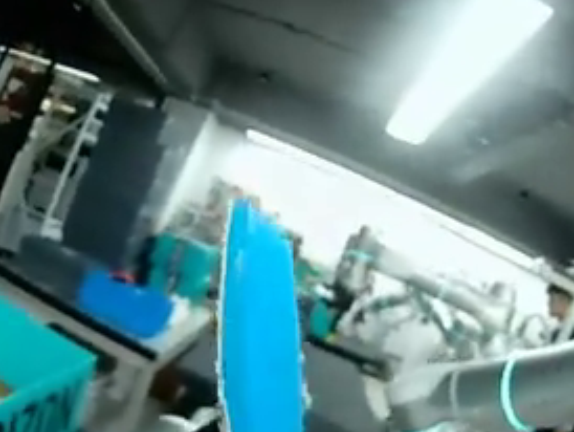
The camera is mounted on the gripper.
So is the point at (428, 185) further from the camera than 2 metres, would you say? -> Yes.
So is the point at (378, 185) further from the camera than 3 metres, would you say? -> Yes.
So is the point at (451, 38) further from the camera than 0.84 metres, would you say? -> Yes.
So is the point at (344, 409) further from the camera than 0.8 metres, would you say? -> Yes.
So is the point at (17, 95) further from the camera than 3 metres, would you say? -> Yes.
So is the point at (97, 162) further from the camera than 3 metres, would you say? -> No.
